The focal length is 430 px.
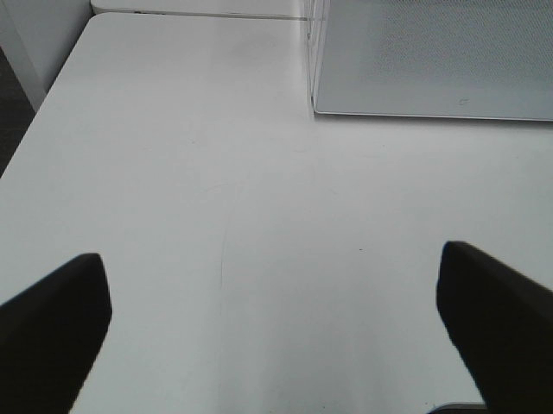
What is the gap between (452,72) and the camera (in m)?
0.483

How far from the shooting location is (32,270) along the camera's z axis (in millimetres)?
400

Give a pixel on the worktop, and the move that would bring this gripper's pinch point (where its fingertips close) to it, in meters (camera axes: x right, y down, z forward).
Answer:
(216, 172), offset (-0.066, -0.049, 0.362)

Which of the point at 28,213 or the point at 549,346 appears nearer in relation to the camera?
the point at 549,346

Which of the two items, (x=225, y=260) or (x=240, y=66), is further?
(x=240, y=66)

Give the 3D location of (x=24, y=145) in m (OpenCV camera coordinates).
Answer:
(-0.292, -0.050, 0.503)

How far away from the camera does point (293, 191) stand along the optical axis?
1.539 feet

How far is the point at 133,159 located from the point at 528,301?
0.462 meters

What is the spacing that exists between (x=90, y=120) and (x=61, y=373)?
0.488 meters

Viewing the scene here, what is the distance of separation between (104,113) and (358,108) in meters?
0.318

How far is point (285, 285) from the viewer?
39.7cm

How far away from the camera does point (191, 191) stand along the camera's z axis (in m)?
0.465

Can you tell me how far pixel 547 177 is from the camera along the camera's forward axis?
489mm

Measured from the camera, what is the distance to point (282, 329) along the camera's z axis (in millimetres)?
370

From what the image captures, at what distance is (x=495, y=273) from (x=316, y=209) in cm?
35.5

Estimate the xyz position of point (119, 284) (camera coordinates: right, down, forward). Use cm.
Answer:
(-14.2, 8.8, 39.3)

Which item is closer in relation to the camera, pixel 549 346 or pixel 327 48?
pixel 549 346

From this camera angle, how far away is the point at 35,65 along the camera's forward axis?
0.553 m
